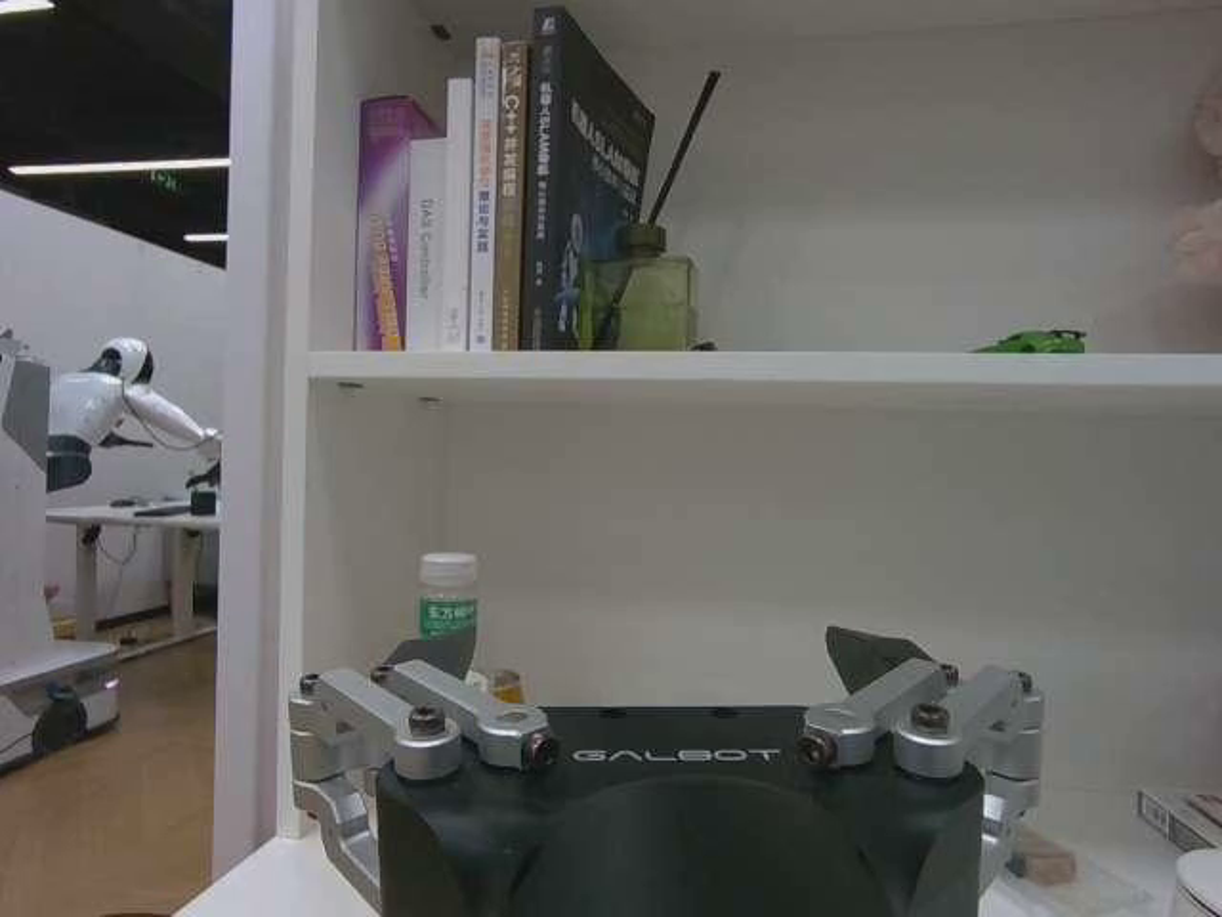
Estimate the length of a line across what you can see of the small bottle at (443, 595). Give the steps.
Physical span ≈ 3.8 cm
Opposite edges: (421, 595), (476, 595)
Span in pixels = 476 - 421 = 55 px
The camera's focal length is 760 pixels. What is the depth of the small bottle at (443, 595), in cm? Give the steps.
Distance = focal length · physical span / span in pixels = 760 · 3.8 / 55 = 52.5 cm
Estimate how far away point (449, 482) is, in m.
0.748
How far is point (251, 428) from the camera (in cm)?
79.9
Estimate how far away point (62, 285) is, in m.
3.746
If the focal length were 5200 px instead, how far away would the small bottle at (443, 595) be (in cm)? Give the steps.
Distance = focal length · physical span / span in pixels = 5200 · 3.8 / 55 = 359.3 cm
